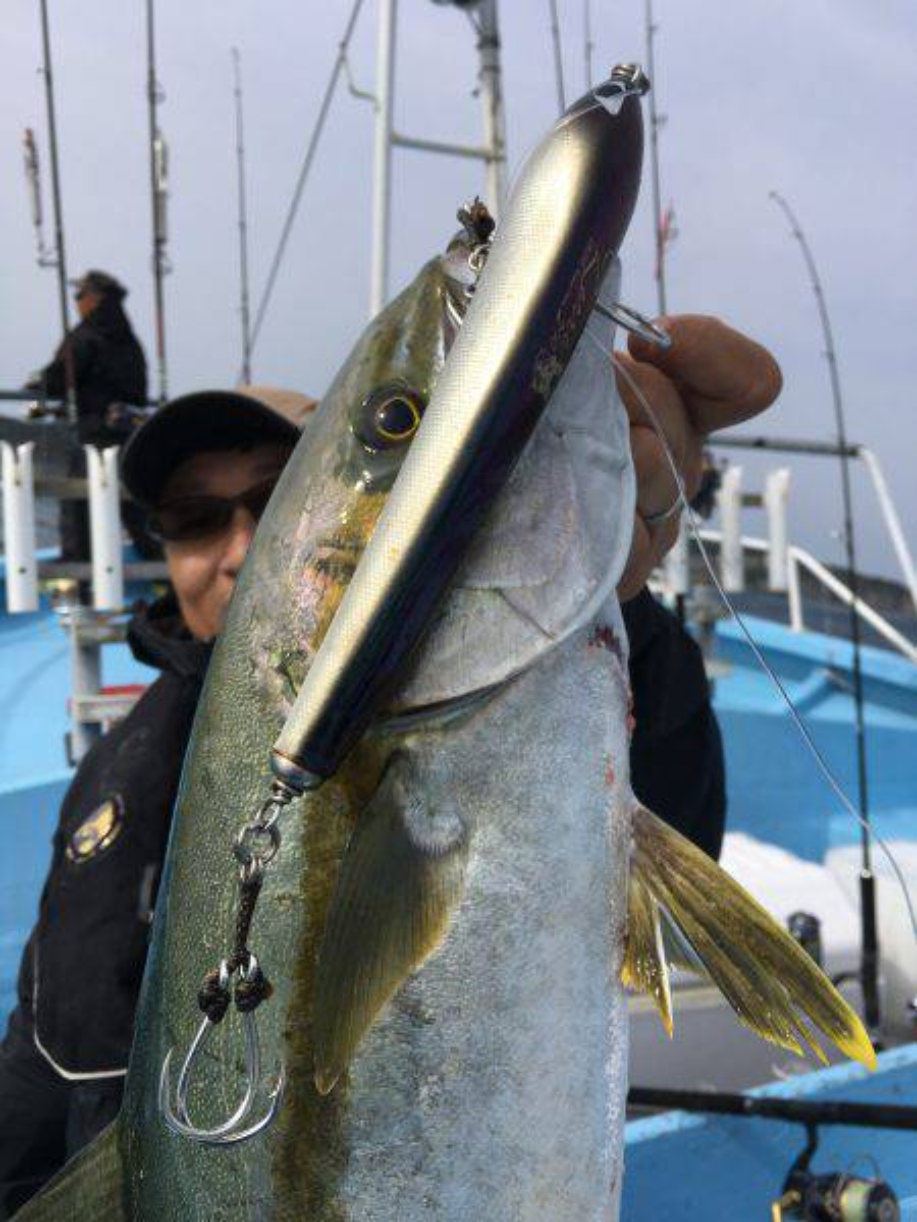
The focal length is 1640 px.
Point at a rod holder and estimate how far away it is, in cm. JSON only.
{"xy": [104, 528], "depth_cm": 263.8}
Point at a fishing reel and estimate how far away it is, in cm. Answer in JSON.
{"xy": [836, 1200], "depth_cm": 154.1}
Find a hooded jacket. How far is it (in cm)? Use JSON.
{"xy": [111, 864], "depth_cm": 155.0}
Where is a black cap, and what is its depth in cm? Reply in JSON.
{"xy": [208, 432], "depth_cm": 163.9}
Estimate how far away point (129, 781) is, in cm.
159.5
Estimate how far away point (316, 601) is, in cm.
106.0
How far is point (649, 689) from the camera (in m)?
1.44
